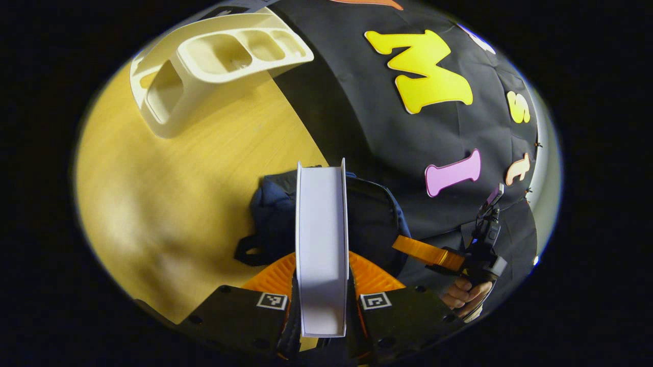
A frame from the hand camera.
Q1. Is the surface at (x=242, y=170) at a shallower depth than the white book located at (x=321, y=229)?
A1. nope

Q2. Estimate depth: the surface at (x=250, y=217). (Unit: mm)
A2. The range from the camera to the surface at (x=250, y=217) is 260 mm.

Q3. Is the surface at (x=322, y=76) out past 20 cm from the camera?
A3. yep

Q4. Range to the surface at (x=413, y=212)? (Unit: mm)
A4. In this image, the depth of the surface at (x=413, y=212) is roughly 720 mm.

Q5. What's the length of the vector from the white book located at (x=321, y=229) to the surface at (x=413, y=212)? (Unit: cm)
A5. The direct distance between the white book located at (x=321, y=229) and the surface at (x=413, y=212) works out to 76.0 cm.

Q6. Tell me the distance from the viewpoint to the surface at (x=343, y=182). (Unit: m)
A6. The surface at (x=343, y=182) sits 0.137 m from the camera.

